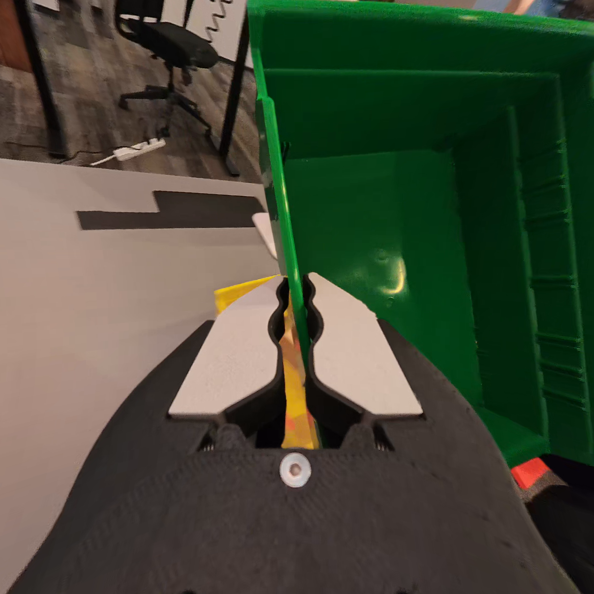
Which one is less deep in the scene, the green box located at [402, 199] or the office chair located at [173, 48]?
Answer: The green box
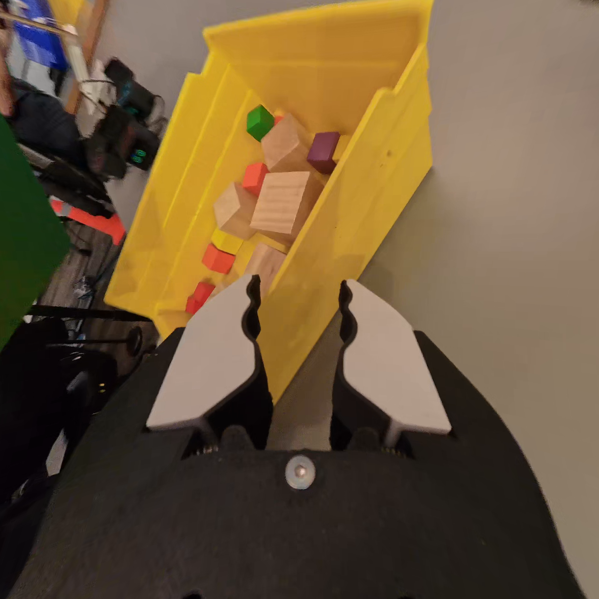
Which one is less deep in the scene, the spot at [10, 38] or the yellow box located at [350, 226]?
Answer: The yellow box located at [350, 226]
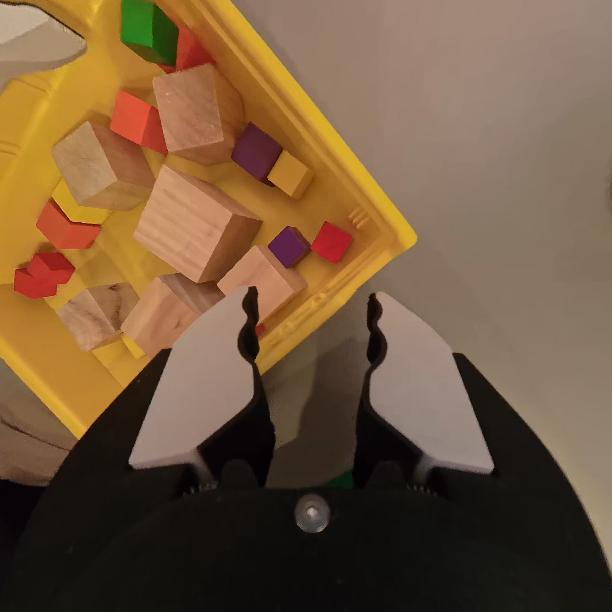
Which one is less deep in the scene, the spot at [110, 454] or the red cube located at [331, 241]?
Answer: The spot at [110, 454]
